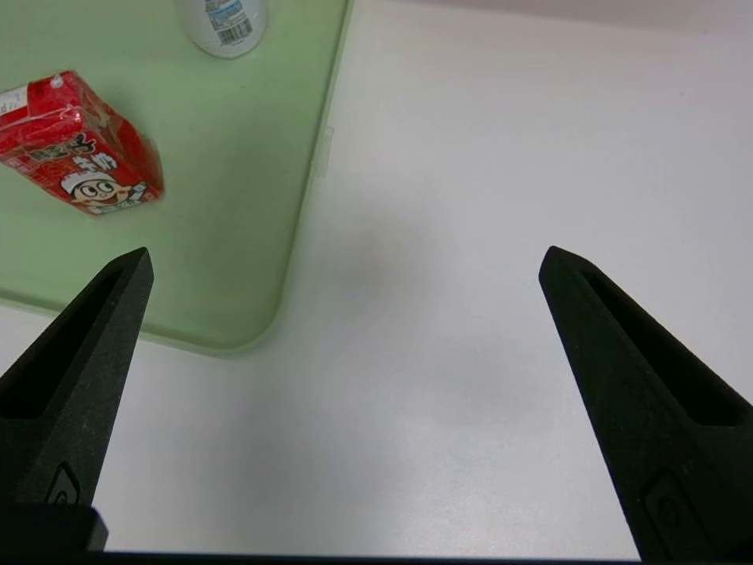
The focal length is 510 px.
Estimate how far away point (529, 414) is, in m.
0.262
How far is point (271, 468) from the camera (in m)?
0.274
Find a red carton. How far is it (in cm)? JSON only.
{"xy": [57, 134], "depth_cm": 21.9}
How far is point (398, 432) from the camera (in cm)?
26.8
